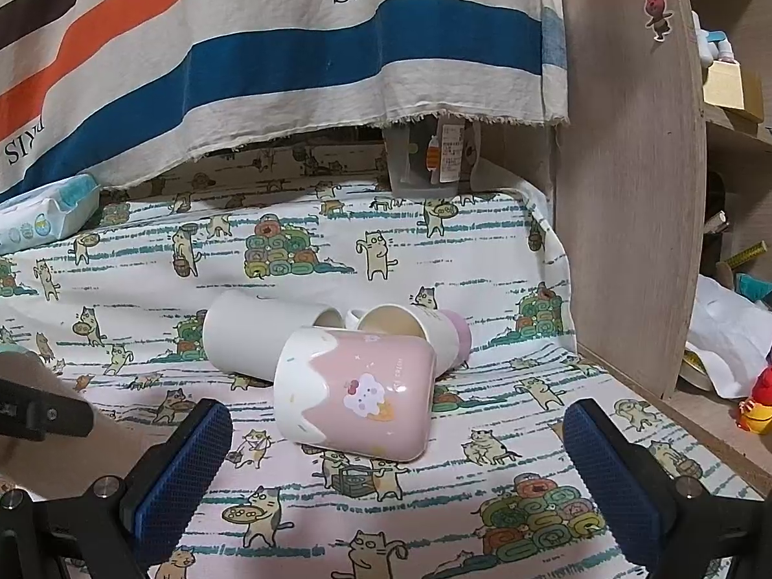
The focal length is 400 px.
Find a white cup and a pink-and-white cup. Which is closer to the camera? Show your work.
White cup: at (245, 333), depth ≈ 32.2 cm
Pink-and-white cup: at (346, 391), depth ≈ 22.2 cm
Compare the depths: 22.2 < 32.2
Closer to the camera: pink-and-white cup
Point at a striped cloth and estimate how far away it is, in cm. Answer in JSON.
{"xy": [113, 14], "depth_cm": 28.9}
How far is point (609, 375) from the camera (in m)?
0.336
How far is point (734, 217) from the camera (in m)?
0.370
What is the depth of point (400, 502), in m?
0.215
